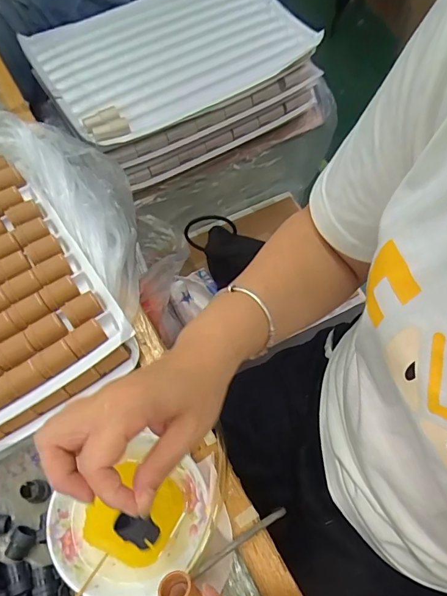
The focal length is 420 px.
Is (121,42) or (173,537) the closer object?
(173,537)

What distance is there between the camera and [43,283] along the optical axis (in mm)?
424

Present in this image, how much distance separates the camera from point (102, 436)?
0.724ft

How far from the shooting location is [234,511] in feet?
1.084

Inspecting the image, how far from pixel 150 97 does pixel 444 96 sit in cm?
62.0

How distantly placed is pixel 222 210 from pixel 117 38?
1.172ft

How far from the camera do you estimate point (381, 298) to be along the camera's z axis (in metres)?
0.251

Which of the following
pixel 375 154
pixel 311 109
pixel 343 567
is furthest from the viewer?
pixel 311 109

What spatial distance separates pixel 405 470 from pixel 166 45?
80.5cm

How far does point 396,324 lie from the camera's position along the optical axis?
0.242 m

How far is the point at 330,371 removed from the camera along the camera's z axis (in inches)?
16.22

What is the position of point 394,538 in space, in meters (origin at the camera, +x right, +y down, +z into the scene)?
(0.143, 0.202, 0.320)

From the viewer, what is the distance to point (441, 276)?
0.218 meters

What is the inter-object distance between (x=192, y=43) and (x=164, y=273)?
433 millimetres

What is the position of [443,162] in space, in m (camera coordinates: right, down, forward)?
(0.110, -0.065, 0.219)

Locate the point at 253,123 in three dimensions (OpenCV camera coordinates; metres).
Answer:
(0.058, -0.322, 0.851)

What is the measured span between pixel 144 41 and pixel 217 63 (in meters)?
0.143

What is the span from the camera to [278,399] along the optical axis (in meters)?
0.480

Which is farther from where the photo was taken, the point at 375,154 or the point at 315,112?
the point at 315,112

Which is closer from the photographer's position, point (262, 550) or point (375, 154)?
point (375, 154)

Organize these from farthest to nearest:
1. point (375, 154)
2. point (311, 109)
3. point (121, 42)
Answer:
point (311, 109) > point (121, 42) > point (375, 154)

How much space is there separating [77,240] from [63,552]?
301mm

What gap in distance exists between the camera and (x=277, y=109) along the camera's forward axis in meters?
0.858
